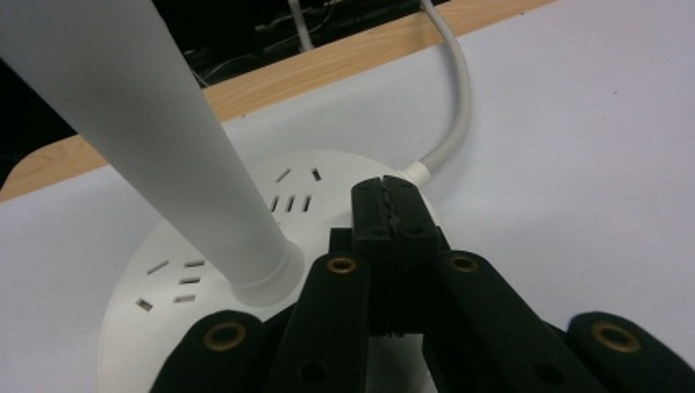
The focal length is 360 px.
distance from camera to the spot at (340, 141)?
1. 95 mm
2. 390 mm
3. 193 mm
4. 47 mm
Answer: 3
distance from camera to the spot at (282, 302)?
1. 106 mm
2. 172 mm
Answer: 1
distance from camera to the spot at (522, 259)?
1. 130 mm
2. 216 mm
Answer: 1
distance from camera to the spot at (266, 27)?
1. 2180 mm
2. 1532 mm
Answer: 2
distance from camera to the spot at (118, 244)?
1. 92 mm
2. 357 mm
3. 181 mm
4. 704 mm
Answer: 3
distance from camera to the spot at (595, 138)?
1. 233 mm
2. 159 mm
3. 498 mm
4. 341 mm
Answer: 2
